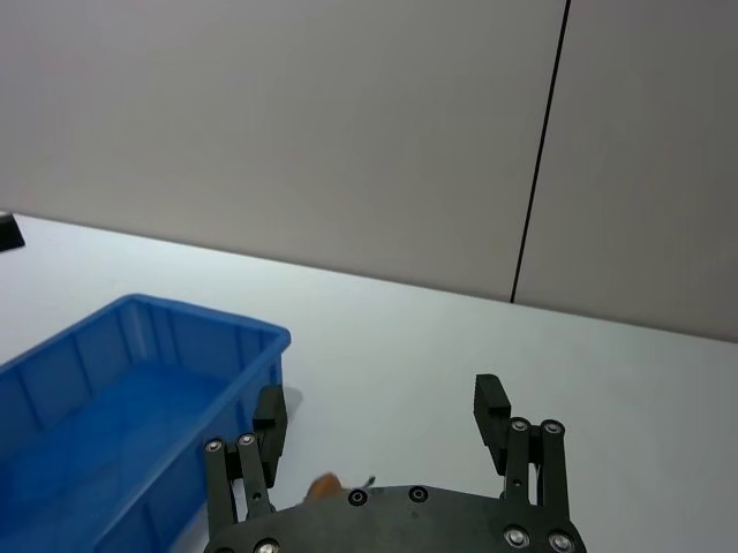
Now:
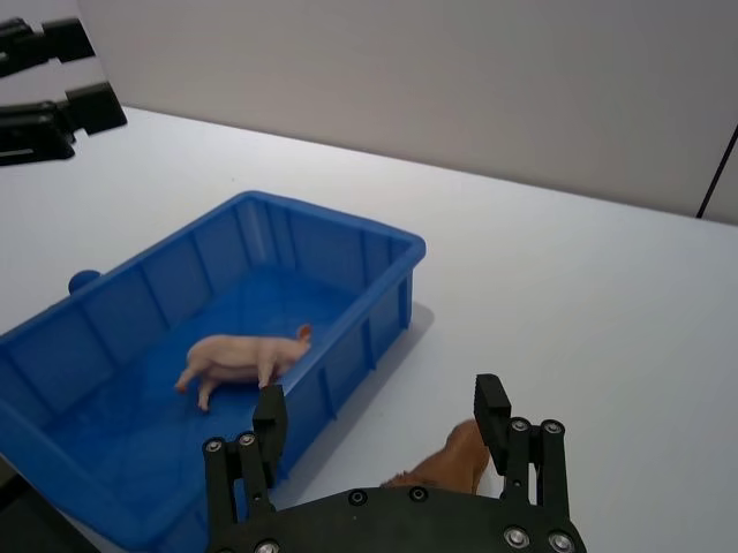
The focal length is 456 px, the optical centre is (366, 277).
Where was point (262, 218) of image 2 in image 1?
[144, 319]
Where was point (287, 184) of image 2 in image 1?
[168, 286]
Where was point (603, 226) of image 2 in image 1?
[440, 312]
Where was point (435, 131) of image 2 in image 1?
[303, 238]
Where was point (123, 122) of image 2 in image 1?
[22, 243]
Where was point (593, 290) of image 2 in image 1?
[431, 364]
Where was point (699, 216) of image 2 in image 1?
[512, 301]
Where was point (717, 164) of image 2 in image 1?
[513, 262]
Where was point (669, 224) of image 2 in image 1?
[487, 307]
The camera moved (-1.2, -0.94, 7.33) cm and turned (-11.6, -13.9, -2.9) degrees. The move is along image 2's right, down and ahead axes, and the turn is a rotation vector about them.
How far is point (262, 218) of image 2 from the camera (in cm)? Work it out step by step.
Match in image 1: (144, 319)
Lens distortion: small
Corrected for the turn = (144, 319) rotated by (11.6, 13.9, 2.9) degrees = (269, 219)
Disparity in x = 269 − 262 = 7 px, too small to triangulate
Estimated depth ≈ 39.5 cm
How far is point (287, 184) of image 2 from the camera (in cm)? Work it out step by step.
Match in image 1: (168, 286)
Lens distortion: small
Corrected for the turn = (168, 286) rotated by (11.6, 13.9, 2.9) degrees = (289, 188)
Disparity in y = 188 − 184 = 4 px, too small to triangulate
Estimated depth ≈ 56.3 cm
